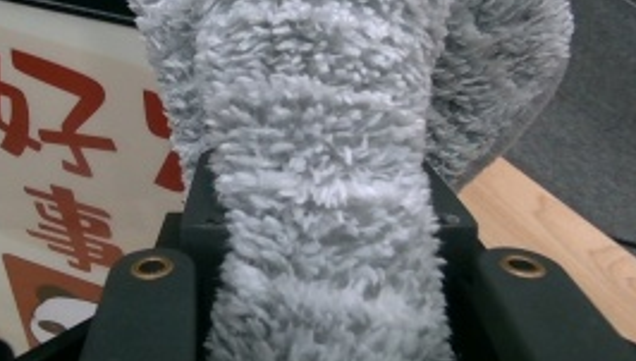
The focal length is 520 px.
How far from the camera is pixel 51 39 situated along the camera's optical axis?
13.0cm

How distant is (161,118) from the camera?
0.138m

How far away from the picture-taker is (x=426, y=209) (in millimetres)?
79

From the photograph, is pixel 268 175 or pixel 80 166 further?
pixel 80 166

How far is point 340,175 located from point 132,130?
0.091 metres

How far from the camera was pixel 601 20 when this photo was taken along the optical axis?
139.6 centimetres

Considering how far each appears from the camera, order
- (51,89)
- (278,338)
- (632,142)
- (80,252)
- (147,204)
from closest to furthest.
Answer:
1. (278,338)
2. (51,89)
3. (147,204)
4. (80,252)
5. (632,142)

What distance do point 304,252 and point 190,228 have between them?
18 mm

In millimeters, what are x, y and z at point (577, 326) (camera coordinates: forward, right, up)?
(65, 30, -17)

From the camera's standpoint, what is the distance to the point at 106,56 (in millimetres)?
129

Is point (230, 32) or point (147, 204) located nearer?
point (230, 32)

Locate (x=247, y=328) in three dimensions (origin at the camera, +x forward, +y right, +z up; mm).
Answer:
(72, -10, -20)

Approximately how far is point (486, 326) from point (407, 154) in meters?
0.025

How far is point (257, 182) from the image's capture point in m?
0.075

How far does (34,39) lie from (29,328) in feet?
0.602

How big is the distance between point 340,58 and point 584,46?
58.08 inches

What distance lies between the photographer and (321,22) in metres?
0.072

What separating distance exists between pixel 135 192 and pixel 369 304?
11.1cm

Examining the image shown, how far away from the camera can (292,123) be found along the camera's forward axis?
0.241 ft

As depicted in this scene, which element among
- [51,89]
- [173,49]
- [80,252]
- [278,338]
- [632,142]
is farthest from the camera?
[632,142]

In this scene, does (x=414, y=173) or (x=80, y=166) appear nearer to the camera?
(x=414, y=173)

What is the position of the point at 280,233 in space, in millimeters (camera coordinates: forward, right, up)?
(74, -5, -7)

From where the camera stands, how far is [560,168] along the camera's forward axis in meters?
1.188
